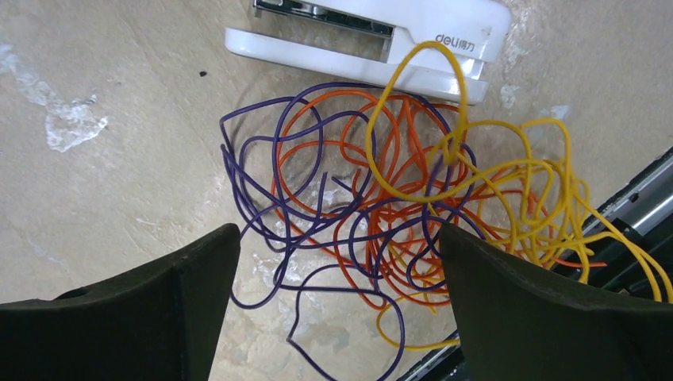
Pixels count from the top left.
Would the black rail at (635, 214) need a longer hook than the white stapler at (405, 48) to pull it in to the camera?
Yes

Would a rightward swipe starting at the white stapler at (405, 48), as seen by the camera, head toward the black rail at (635, 214)?
Yes

If the arm must stay on the far side of the white stapler at (405, 48) from the black rail at (635, 214), which side of the white stapler at (405, 48) should it be on, left or right?
Left

If this photo were flipped upside down, would the black rail at (635, 214) appear below the white stapler at (405, 48)?
No

